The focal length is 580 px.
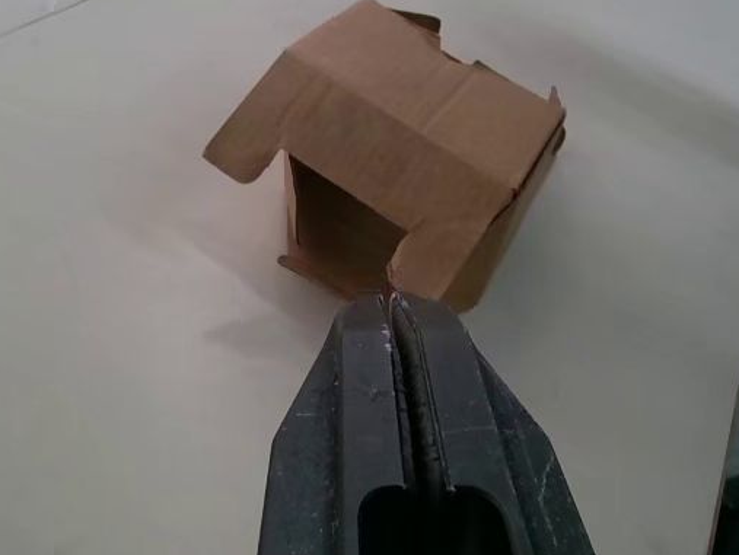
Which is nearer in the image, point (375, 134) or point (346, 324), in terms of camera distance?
point (346, 324)

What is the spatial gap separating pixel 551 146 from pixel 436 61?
0.213 feet

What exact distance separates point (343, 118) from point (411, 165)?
1.25 inches

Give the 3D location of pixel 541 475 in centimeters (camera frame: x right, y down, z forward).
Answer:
(1.8, 2.1, 6.3)

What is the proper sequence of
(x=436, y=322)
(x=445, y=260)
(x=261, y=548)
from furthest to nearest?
(x=445, y=260) > (x=436, y=322) > (x=261, y=548)

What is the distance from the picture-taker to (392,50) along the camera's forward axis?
0.805 feet

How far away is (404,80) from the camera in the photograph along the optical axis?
0.769 feet

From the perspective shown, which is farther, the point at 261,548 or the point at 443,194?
the point at 443,194

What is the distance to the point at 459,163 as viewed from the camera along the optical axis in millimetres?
216

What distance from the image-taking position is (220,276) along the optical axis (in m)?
0.240

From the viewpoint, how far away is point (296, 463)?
0.203ft

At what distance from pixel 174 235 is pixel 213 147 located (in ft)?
0.165

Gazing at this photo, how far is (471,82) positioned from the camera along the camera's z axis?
0.248m

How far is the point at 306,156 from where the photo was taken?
0.214 meters

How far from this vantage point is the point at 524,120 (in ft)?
0.796

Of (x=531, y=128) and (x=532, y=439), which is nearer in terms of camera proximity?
(x=532, y=439)

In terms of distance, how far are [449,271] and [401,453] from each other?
0.499ft

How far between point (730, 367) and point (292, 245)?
9.05 inches

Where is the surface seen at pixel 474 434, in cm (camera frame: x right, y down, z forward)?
(1.1, 1.7, 6.3)

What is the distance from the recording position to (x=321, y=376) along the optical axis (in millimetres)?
73

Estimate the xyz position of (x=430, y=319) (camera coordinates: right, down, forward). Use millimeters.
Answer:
(8, 6, 79)

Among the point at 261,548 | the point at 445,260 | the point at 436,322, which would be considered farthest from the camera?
the point at 445,260

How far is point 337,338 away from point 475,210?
0.481 ft
